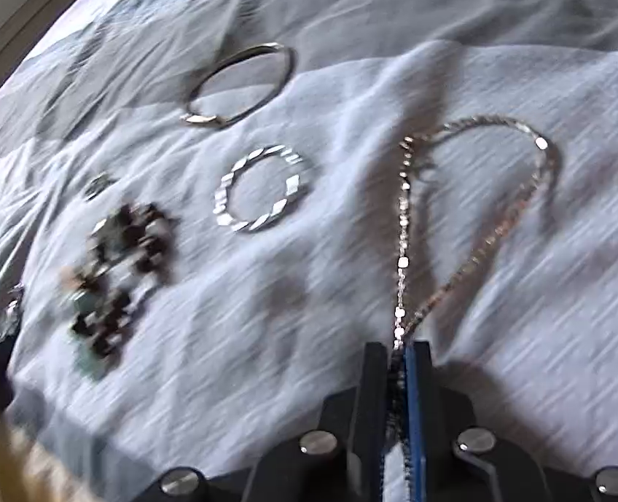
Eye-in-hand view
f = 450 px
Along the camera's viewing axis, the spot at (24, 221) is eleven inches out.
The direct distance between the spot at (239, 38) and the spot at (433, 228) works out to eight inches.
distance from the spot at (81, 458) to the spot at (318, 70) is roughly eight inches
